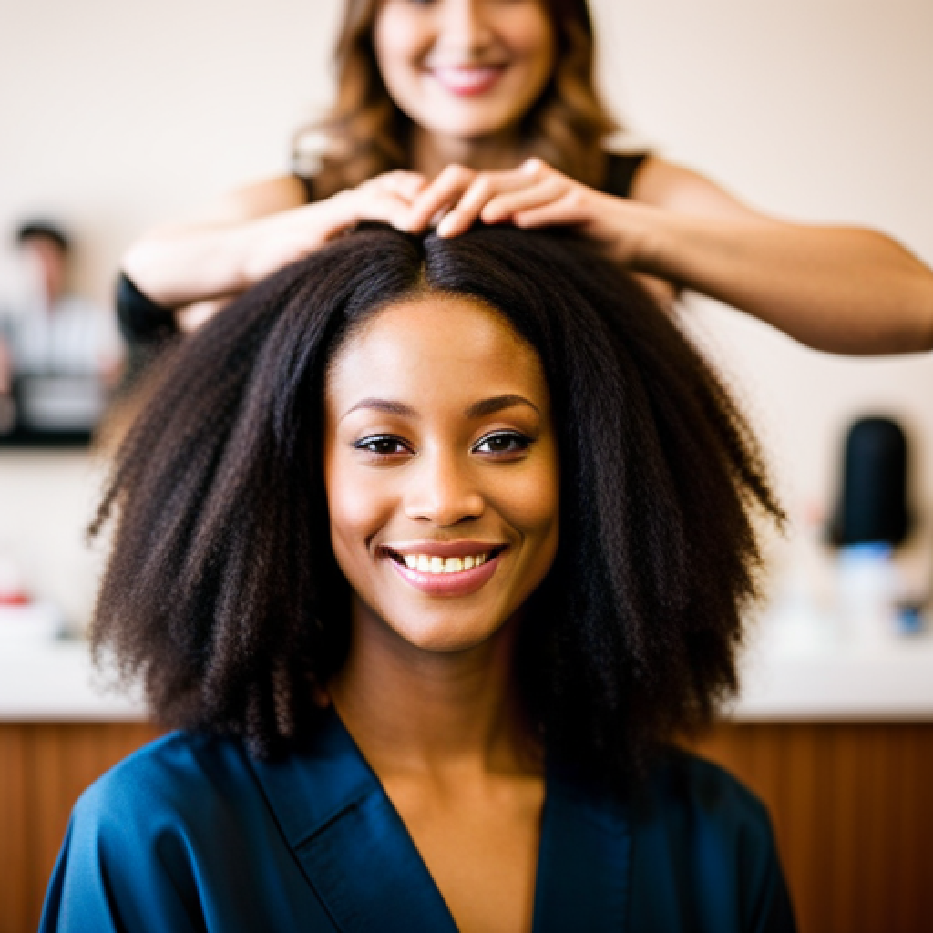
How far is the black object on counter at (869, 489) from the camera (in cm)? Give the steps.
Endpoints: (867, 418), (869, 542)
Actual size ≈ 30.4 cm
Apparent size = √((869 − 867)² + (542 − 418)²) = 124 px
Focal length ≈ 1120 px
Depth = focal length × actual size ÷ apparent size = 1120 × 30.4 ÷ 124 = 274.6 cm
